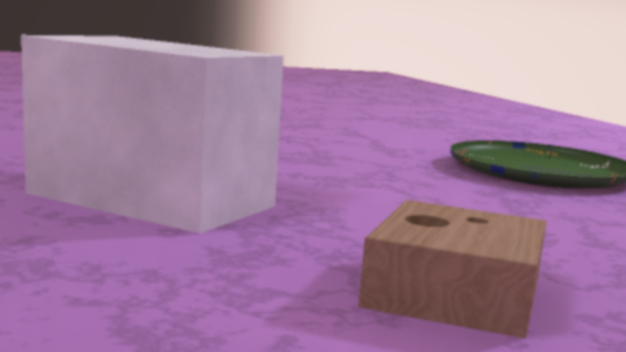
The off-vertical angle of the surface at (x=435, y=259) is 0°.
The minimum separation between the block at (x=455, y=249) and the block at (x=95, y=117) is 8.7 cm.
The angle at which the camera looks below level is 12°.
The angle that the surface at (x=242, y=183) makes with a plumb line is 0°.
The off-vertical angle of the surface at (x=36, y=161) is 0°.
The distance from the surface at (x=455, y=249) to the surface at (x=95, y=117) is 19.3 cm.
